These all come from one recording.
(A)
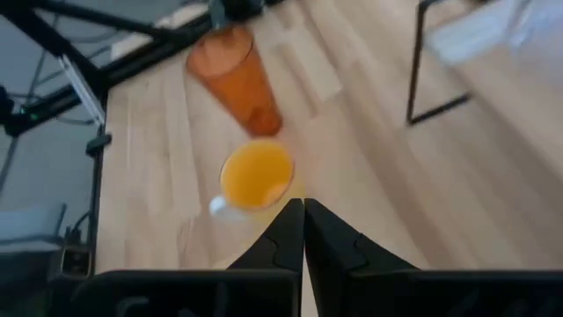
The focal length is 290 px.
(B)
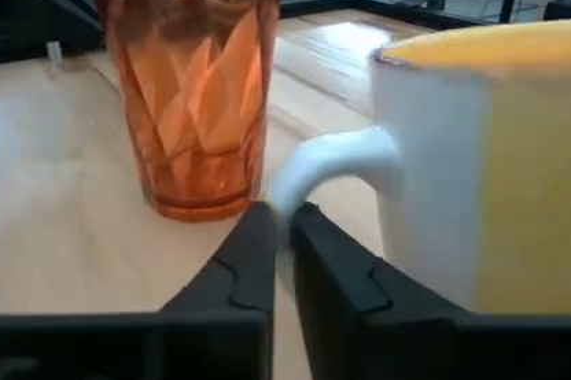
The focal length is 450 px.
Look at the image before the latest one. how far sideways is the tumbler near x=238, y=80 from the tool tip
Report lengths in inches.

2.3 inches left.

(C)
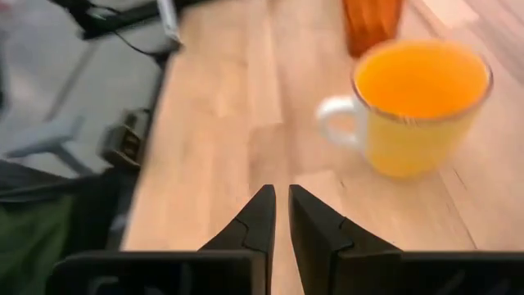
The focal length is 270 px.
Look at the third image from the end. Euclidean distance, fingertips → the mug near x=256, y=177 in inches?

About 8.9 inches.

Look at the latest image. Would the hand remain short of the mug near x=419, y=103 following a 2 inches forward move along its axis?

Yes.

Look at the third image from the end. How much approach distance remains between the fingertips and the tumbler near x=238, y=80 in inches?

About 10.0 inches.

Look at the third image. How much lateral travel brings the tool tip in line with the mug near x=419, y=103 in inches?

4.7 inches right.

